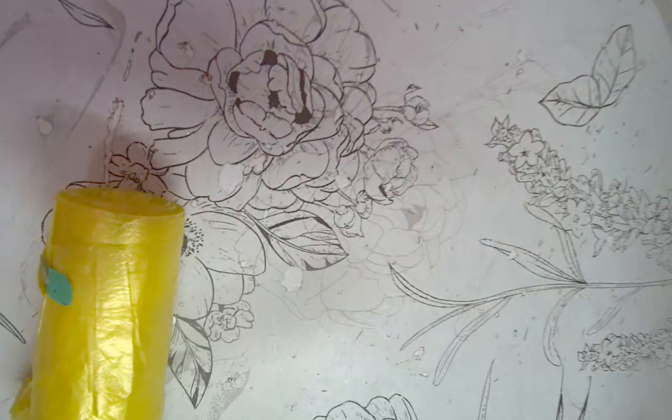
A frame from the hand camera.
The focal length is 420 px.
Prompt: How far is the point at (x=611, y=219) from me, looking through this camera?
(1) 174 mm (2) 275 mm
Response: (2) 275 mm

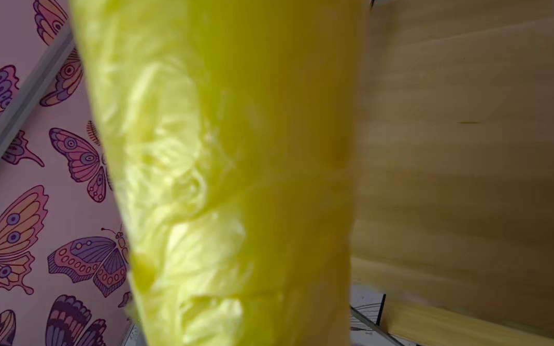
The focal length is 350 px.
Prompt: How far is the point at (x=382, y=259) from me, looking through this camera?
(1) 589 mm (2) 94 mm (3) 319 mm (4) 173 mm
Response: (4) 173 mm

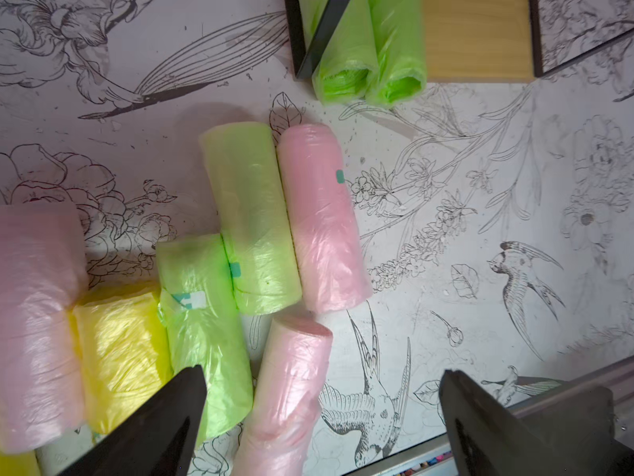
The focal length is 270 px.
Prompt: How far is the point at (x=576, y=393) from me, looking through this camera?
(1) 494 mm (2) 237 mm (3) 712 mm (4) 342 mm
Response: (4) 342 mm

